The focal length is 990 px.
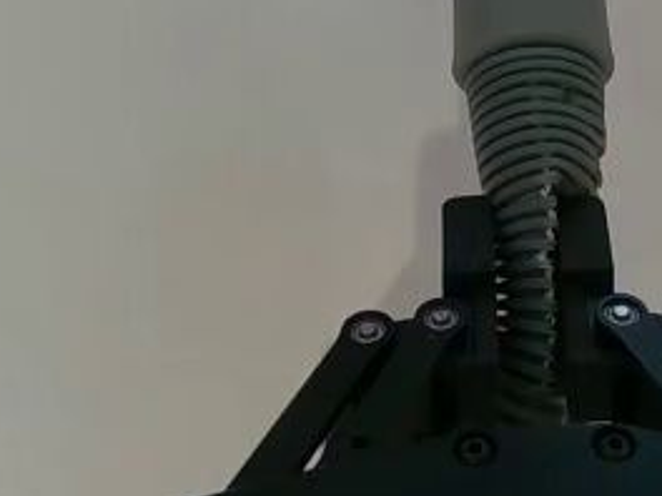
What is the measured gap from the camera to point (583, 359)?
15.0 cm

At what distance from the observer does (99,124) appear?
13.05 inches

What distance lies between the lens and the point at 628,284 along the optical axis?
0.32 meters

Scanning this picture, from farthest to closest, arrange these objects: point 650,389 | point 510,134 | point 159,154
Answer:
point 159,154 > point 510,134 > point 650,389

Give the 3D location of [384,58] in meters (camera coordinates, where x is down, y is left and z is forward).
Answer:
(-0.068, -0.019, 0.350)

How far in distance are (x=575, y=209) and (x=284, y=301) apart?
0.16 meters

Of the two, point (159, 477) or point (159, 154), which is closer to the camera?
point (159, 477)

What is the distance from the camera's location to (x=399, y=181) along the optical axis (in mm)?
331

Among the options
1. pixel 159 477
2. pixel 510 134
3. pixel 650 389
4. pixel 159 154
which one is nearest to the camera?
pixel 650 389

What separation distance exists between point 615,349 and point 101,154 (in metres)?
0.22

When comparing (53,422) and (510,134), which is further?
(53,422)

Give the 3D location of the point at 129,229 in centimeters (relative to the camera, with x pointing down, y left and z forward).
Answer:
(-0.7, 6.0, 31.5)

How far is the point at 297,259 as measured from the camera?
1.038 feet

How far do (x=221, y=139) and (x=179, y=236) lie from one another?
0.123 ft

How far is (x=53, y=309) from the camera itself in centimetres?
29.8

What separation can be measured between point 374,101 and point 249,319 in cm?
8.9

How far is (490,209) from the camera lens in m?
0.17

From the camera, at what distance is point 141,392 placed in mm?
289

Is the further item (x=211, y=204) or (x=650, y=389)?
(x=211, y=204)

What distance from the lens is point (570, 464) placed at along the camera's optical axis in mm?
120

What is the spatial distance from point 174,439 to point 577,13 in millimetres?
168

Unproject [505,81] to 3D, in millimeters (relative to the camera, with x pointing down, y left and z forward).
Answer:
(-30, -31, 171)

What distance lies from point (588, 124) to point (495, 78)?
0.02m
